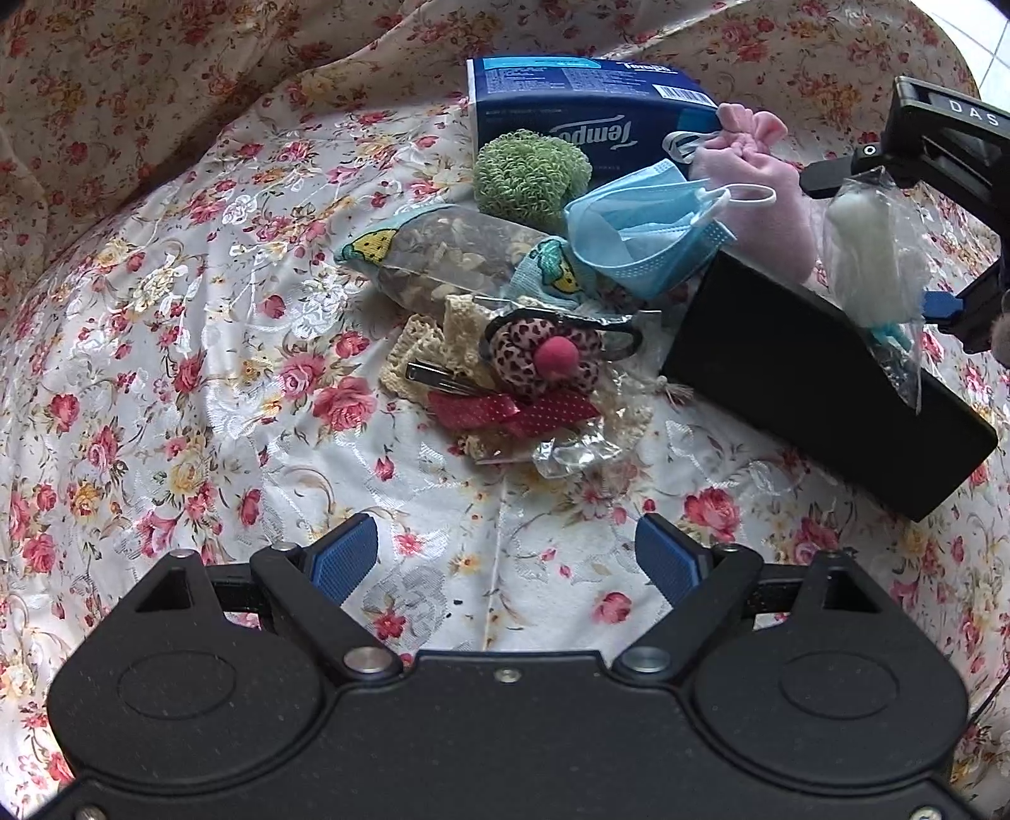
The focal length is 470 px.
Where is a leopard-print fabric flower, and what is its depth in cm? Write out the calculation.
Pixel: (544, 357)
Endpoints: (492, 359), (599, 359)
Apparent span = 599 - 492 = 107 px
Physical span ~ 4.0 cm
Distance = focal length * physical span / apparent span = 470 * 4.0 / 107 = 17.6 cm
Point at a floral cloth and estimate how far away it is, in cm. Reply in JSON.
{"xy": [189, 354], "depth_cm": 21.6}
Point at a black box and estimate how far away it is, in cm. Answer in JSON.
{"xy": [815, 385], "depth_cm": 16.9}
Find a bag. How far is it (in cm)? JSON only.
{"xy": [852, 214], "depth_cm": 12.5}
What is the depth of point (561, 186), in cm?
21.3
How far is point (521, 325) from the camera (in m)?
0.162
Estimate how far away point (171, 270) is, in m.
0.248
